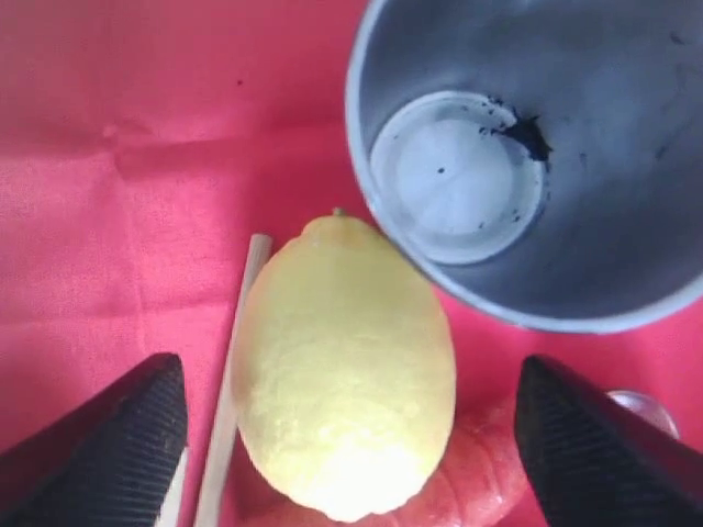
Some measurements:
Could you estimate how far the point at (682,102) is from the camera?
Around 11.4 cm.
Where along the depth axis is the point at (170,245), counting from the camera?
I'd estimate 16.4 cm.
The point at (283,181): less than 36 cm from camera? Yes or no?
Yes.
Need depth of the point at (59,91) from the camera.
16.3 cm or so.
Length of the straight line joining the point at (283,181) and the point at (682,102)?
About 10.4 cm apart.
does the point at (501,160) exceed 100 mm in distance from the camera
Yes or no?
Yes.
